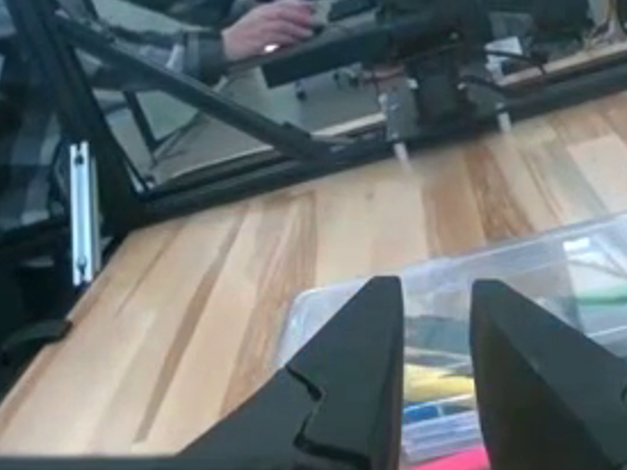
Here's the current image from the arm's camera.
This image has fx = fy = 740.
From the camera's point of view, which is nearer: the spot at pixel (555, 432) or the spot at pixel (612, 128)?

The spot at pixel (555, 432).

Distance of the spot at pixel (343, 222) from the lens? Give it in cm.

The depth is 64.8 cm.

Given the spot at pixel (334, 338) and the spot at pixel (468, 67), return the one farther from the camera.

Farther: the spot at pixel (468, 67)

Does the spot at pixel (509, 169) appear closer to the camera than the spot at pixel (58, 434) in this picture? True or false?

False

